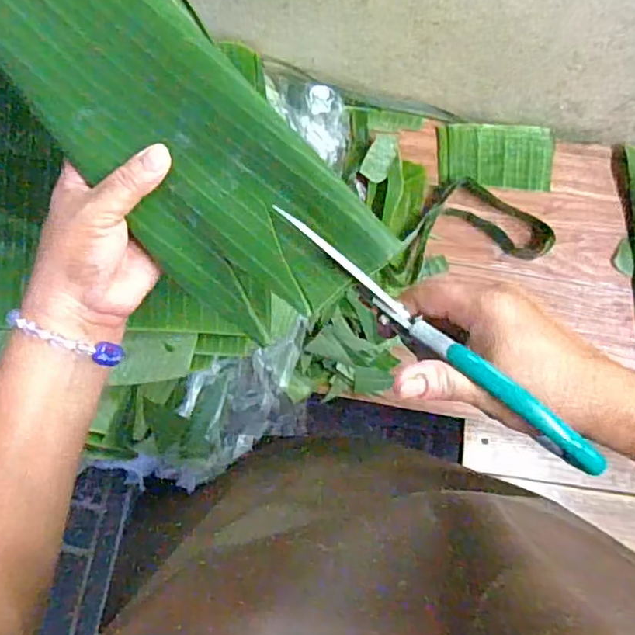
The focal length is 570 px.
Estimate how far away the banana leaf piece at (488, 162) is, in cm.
61.3
